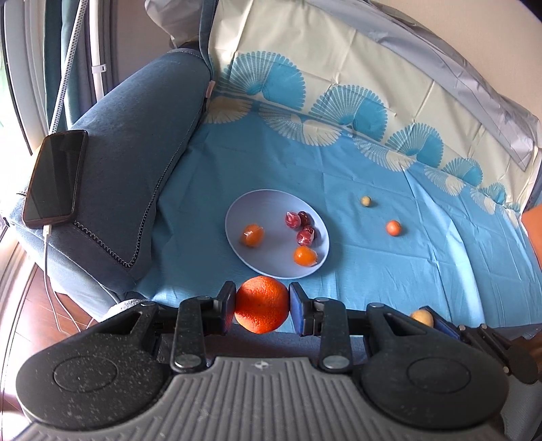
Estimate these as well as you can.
- Is the small beige fruit at x=366, y=201 located more distant from the camera compared to the point at x=154, y=262? Reply YES or NO.
- YES
- The small orange at x=393, y=227 or the charging phone at x=54, y=178, which one's closer?
- the charging phone
- Can you tell me whether the cloth-draped backrest at x=338, y=68 or the point at x=145, y=103 is closer to the camera?
- the point at x=145, y=103
- Find the distance between the plate at x=271, y=203 and the camera. (in cm) Roughly is fine.
- 50 centimeters
- The point at x=270, y=165 and the point at x=344, y=358: which one is nearer to the camera?
- the point at x=344, y=358
- Say the depth of the point at x=101, y=140. (in cm) Roughly is fine.
- 30 centimeters
- Compare the point at x=199, y=307 with the point at x=361, y=22: which one is closer to the camera?
- the point at x=199, y=307
- What is the direct line distance between the point at x=101, y=140 and the charging phone at x=54, y=178, in cm? Roughly is fine.
- 10 centimeters
